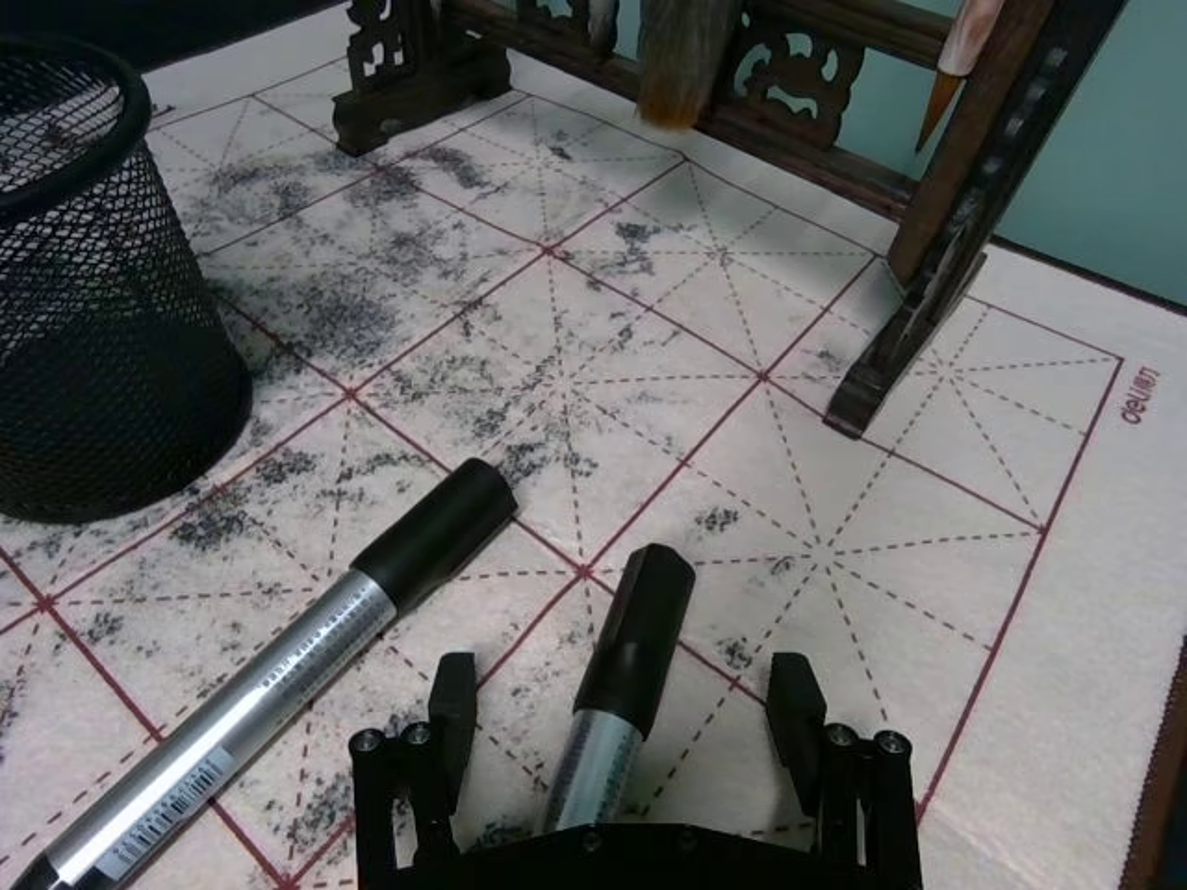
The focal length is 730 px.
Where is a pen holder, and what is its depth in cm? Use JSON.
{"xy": [84, 314], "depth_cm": 17.1}
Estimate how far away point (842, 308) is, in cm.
28.8
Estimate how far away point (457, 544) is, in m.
0.199
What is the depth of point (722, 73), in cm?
24.8
